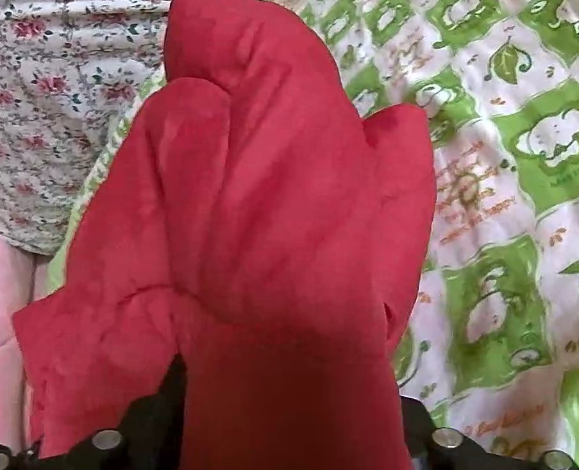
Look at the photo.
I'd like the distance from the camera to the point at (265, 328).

Roughly 3.6 inches.

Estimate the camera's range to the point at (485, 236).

Roughly 4.9 inches.

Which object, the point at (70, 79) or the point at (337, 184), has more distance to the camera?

The point at (70, 79).

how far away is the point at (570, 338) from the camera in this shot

Roughly 3.3 inches.

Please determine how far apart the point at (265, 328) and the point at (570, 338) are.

Roughly 3.2 inches.

